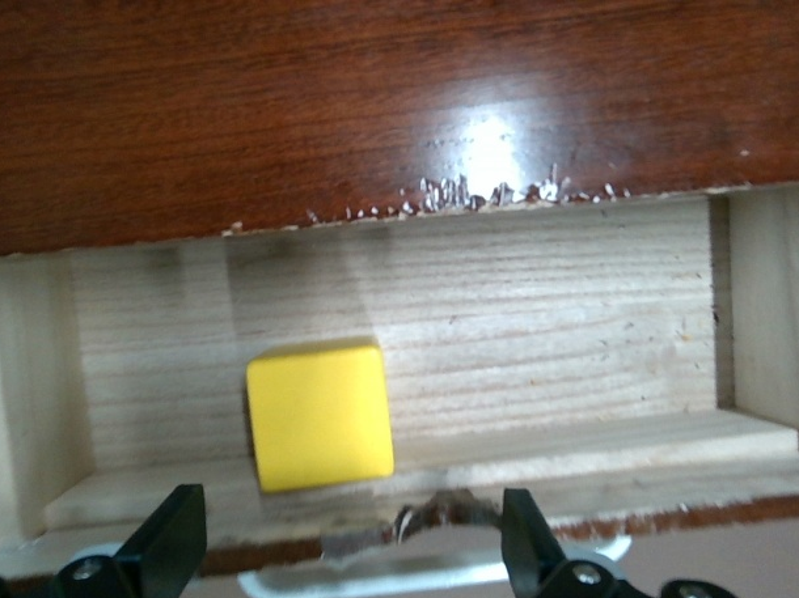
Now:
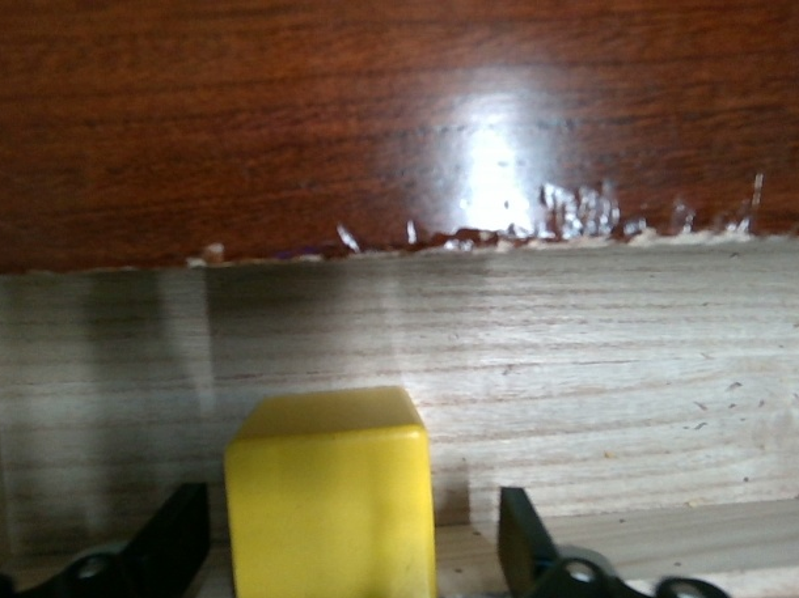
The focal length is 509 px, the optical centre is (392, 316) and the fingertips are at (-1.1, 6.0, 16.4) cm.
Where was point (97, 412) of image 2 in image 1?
[153, 362]
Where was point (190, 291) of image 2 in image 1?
[216, 271]
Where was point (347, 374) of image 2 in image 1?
[333, 328]
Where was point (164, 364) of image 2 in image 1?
[199, 325]
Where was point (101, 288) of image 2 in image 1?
[153, 271]
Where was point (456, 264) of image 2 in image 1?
[408, 242]
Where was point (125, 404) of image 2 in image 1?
[172, 356]
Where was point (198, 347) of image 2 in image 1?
[223, 312]
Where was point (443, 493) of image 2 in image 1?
[408, 415]
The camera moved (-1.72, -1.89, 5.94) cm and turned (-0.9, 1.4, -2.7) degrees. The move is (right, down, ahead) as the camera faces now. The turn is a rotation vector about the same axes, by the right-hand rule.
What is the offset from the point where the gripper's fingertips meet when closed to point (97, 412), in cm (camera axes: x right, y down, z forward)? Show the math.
Match in image 1: (153, 362)
Lens distortion: small
Corrected for the turn = (153, 362) rotated by (0.9, -1.4, 2.7) degrees = (136, 343)
Disparity in y = 343 − 412 = -69 px
Pixels from centre = 343 − 316 = 27 px
Depth = (focal length × move down − pixels from centre × move ahead) / disparity = (509 × (-1.89) − 27 × 5.94) / (-69) = (-962.01 − 160.38) / (-69) = -1122.39 / (-69) = 16.3 cm
Right of the camera = (x − centre x) × depth / focal length = (97 − 392) × 16.3 / 509 = -9.4 cm
Down from the camera = (y − centre y) × depth / focal length = (412 − 316) × 16.3 / 509 = 3.1 cm
From the fingertips = (right, down, depth) − fingertips = (-9.4, 3.1, 16.3) − (-1.1, 6.0, 16.4) = (-8.3, -2.9, -0.1) cm
Is that point where the fingertips would close? no
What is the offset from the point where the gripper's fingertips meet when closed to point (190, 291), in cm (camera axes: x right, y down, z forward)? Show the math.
Match in image 1: (216, 271)
Lens distortion: small
Corrected for the turn = (216, 271) rotated by (0.9, -1.4, 2.7) degrees = (204, 254)
Disparity in y = 254 − 291 = -37 px
Pixels from centre = 254 − 316 = -62 px
Depth = (focal length × move down − pixels from centre × move ahead) / disparity = (509 × (-1.89) − (-62) × 5.94) / (-37) = (-962.01 − (-368.28)) / (-37) = -593.73 / (-37) = 16.0 cm
Right of the camera = (x − centre x) × depth / focal length = (190 − 392) × 16.0 / 509 = -6.3 cm
Down from the camera = (y − centre y) × depth / focal length = (291 − 316) × 16.0 / 509 = -0.8 cm
From the fingertips = (right, down, depth) − fingertips = (-6.3, -0.8, 16.0) − (-1.1, 6.0, 16.4) = (-5.2, -6.8, -0.4) cm
Is that point where the fingertips would close? no
